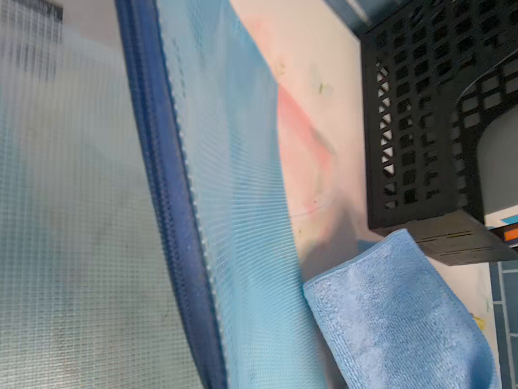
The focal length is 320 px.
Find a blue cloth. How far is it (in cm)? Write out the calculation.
Location: (411, 353)
Edges: (344, 377), (492, 356)
Size in the image = sqrt((492 - 344)^2 + (377 - 356)^2) = 149 px
True size ≈ 10.8 cm
Distance = focal length * true size / size in the image = 320 * 10.8 / 149 = 23.2 cm
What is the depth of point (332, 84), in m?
0.360
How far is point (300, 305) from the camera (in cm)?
26.3
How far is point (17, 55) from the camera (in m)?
0.163
